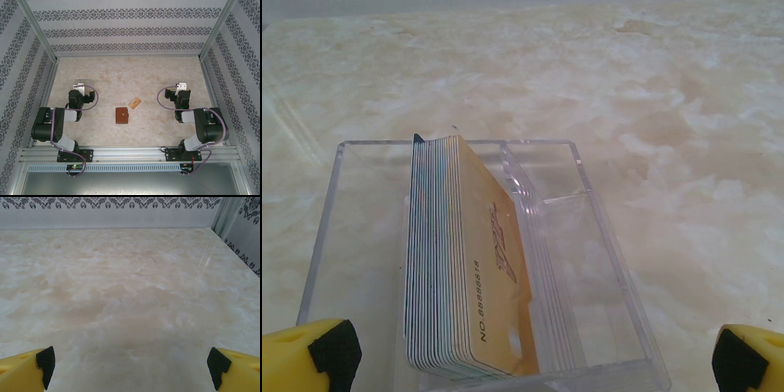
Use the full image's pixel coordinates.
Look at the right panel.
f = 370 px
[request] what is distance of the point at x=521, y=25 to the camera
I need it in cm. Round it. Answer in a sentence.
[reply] Along the camera's viewing axis, the point at x=521, y=25 is 35 cm out.
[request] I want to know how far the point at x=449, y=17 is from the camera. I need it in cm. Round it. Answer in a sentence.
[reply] The point at x=449, y=17 is at a depth of 37 cm.
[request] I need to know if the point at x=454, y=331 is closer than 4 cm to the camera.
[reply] no
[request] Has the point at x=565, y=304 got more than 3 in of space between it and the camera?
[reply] yes
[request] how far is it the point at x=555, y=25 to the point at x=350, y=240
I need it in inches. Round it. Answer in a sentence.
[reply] The distance of the point at x=555, y=25 from the point at x=350, y=240 is about 11 in.
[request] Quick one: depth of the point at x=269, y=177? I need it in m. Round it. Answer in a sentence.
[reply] The point at x=269, y=177 lies at roughly 0.23 m from the camera.
